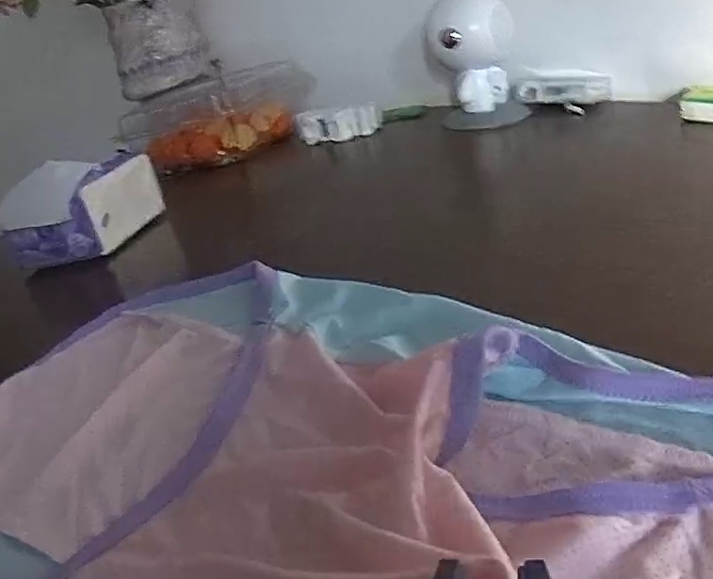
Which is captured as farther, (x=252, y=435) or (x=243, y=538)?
(x=252, y=435)

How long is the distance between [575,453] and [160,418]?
200mm

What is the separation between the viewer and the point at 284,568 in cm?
22.3

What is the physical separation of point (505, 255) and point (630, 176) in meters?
0.14

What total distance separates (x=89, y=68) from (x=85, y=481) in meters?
1.14

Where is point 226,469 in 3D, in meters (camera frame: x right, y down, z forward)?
(-0.054, 0.071, 0.278)

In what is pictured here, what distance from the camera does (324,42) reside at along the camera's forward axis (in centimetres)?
83.8

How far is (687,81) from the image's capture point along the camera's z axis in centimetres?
59.2

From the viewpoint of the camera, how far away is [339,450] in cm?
26.4

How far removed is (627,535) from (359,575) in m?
0.08

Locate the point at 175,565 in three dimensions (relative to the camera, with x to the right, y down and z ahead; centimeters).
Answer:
(-6.9, 9.6, 23.6)

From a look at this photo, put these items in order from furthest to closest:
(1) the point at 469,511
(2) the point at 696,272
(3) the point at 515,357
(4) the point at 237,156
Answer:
(4) the point at 237,156, (2) the point at 696,272, (3) the point at 515,357, (1) the point at 469,511

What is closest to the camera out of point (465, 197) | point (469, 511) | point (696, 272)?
point (469, 511)

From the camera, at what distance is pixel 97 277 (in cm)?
57.3

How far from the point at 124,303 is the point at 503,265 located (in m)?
0.27

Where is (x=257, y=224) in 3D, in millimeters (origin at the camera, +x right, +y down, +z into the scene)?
(-79, -52, 554)

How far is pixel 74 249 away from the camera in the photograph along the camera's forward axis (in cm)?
61.2

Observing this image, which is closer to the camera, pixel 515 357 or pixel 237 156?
pixel 515 357

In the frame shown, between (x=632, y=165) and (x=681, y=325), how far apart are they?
222 millimetres

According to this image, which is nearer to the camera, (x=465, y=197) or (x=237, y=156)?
(x=465, y=197)

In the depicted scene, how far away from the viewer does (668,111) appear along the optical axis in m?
0.58

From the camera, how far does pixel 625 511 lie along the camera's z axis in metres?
0.20

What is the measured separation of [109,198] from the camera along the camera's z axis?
0.61 meters
